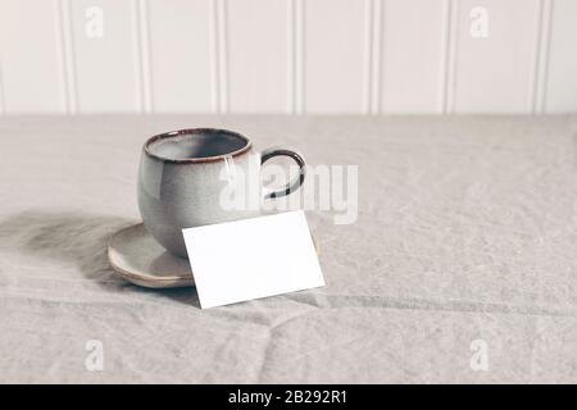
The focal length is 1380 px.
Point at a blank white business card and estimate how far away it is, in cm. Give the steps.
Location: (253, 258)
Edge pixels: (191, 265), (316, 251)
Span in the image = sqrt((316 - 191)^2 + (265 - 251)^2) = 126 px
Real span ≈ 8.5 cm
Distance = focal length * real span / span in the image = 1380 * 8.5 / 126 = 93.1 cm
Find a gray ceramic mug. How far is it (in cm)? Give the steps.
Location: (198, 181)
Edge pixels: (139, 203), (298, 153)
Span in the image = sqrt((298 - 139)^2 + (203 - 153)^2) = 167 px
Real span ≈ 11.2 cm
Distance = focal length * real span / span in the image = 1380 * 11.2 / 167 = 92.6 cm
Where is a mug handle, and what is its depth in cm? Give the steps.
Location: (295, 180)
Edge pixels: (280, 147), (289, 194)
Span in the image = sqrt((289 - 280)^2 + (194 - 147)^2) = 48 px
Real span ≈ 3.3 cm
Distance = focal length * real span / span in the image = 1380 * 3.3 / 48 = 94.9 cm
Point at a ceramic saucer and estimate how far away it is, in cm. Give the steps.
Location: (149, 259)
Edge pixels: (108, 251), (318, 249)
Span in the image = sqrt((318 - 108)^2 + (251 - 249)^2) = 210 px
Real span ≈ 14.6 cm
Distance = focal length * real span / span in the image = 1380 * 14.6 / 210 = 95.9 cm
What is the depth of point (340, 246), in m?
1.028
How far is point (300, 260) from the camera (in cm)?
94.4
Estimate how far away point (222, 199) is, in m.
0.926
